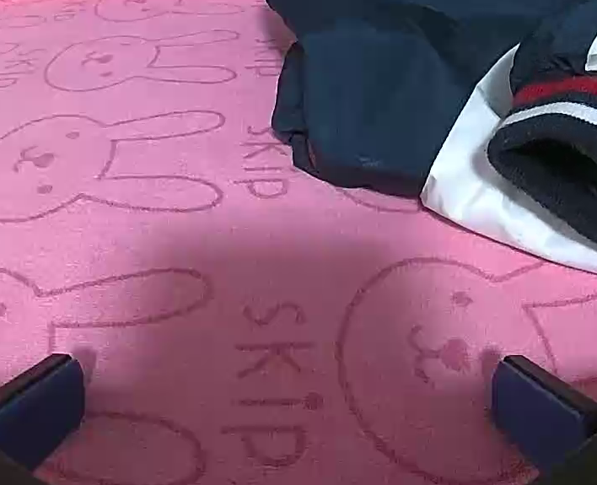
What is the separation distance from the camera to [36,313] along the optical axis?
0.558 feet

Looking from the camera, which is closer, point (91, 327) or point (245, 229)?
point (91, 327)

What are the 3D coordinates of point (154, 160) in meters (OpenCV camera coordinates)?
(-0.054, -0.031, 0.233)

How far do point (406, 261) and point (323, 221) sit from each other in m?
0.032

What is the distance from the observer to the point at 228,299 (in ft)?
0.587

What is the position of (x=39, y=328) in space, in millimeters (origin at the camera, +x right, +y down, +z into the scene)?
(-72, 25, 166)

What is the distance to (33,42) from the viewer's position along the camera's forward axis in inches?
12.81

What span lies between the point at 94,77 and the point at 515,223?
0.208 metres

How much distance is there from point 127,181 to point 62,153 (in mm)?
36

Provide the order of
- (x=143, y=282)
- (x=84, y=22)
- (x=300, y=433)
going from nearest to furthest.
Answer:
(x=300, y=433), (x=143, y=282), (x=84, y=22)

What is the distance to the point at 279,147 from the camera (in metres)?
0.241

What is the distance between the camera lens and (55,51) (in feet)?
1.027

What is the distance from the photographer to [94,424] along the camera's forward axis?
0.143 meters

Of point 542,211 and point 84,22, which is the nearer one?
point 542,211

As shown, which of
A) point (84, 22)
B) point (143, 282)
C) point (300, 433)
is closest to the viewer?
point (300, 433)

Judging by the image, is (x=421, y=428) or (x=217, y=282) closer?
(x=421, y=428)

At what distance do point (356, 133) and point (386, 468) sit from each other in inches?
4.16

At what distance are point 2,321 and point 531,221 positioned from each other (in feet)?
0.529

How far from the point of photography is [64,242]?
0.194 meters

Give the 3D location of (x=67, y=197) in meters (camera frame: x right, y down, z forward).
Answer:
(-0.082, -0.015, 0.213)

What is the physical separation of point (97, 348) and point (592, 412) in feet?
0.401

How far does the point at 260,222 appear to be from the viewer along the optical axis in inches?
8.08

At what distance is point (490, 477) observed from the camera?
0.444 feet
